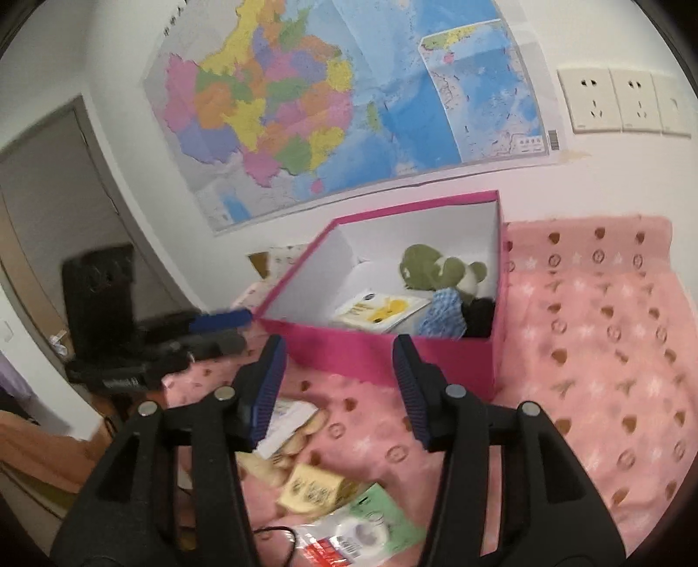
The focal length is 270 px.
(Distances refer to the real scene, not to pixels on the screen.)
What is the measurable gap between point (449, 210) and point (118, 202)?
1581 mm

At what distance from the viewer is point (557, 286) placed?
0.869 feet

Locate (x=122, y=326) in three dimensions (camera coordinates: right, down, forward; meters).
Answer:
(-0.190, 0.047, 0.176)

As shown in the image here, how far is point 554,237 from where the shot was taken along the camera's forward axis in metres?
0.29

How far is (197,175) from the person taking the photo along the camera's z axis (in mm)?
683

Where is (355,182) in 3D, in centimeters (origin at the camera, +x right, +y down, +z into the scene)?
(2.9, -15.8, 44.6)

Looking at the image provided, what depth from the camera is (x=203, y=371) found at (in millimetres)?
463

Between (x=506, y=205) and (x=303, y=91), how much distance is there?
36.7 cm

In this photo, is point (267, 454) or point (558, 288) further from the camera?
point (558, 288)

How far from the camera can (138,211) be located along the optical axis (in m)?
1.17

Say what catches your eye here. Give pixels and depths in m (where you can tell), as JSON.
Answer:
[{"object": "large multicoloured paper wall map", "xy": [349, 100], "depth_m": 0.349}, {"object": "green-and-white packet", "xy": [371, 524]}, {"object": "pale yellow sachet", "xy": [310, 489], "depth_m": 0.190}]

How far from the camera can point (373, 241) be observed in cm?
47.5

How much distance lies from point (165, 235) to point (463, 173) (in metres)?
1.34

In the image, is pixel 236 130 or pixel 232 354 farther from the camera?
pixel 236 130

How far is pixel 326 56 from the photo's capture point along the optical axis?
1.020ft

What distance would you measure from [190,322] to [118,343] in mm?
73

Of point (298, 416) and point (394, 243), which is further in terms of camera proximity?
point (394, 243)

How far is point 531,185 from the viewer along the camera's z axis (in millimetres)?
290
